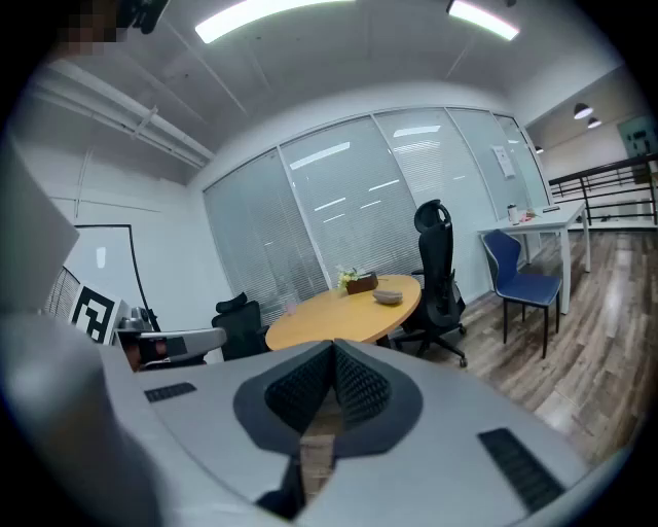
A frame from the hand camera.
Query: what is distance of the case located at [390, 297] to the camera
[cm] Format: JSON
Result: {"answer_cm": 64.7}
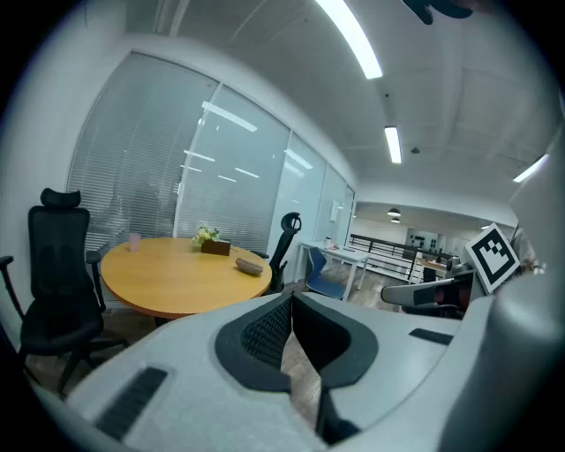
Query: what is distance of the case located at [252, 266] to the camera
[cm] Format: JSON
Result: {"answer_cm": 67.2}
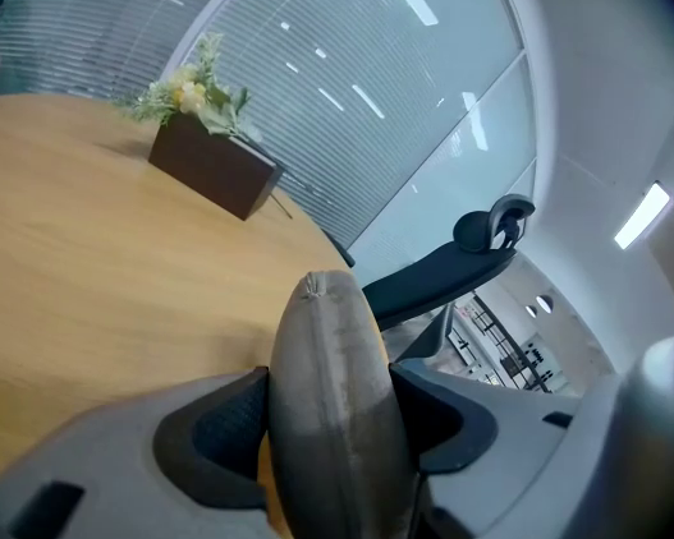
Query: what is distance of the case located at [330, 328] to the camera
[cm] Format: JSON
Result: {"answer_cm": 8.5}
